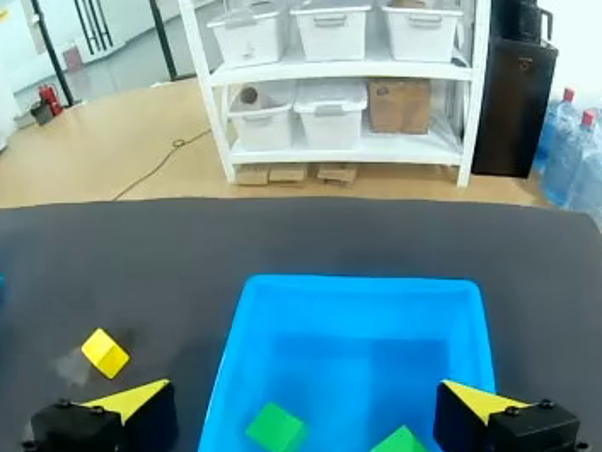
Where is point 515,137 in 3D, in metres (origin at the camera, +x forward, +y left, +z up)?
(1.364, -0.939, 0.417)

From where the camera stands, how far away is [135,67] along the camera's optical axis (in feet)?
10.171

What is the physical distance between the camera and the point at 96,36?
2862mm

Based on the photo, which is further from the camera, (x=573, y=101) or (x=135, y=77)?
(x=135, y=77)

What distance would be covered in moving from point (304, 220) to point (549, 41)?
149.6cm

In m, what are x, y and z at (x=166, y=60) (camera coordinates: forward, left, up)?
(2.982, 1.269, 1.578)

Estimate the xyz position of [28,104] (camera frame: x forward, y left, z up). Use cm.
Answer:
(336.8, 340.3, 160.6)

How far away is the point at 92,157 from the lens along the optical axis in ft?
7.425

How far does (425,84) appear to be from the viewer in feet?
4.497

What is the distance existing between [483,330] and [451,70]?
4.128 ft

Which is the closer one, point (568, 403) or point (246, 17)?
point (568, 403)

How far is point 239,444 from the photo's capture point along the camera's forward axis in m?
0.215

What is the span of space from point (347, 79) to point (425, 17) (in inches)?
21.07

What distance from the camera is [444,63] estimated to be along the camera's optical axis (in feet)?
3.914

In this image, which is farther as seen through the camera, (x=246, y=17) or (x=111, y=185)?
(x=111, y=185)

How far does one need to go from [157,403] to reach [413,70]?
1364 mm

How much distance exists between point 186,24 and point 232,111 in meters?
0.440

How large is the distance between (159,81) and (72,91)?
1179 mm

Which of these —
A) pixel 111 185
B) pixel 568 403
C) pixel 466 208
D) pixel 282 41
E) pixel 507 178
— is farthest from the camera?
pixel 111 185

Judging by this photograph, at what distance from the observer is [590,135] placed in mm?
1064

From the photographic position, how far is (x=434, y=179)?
5.083 ft

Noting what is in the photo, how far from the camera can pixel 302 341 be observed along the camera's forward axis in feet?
0.952

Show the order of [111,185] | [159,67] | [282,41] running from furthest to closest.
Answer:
[159,67], [111,185], [282,41]
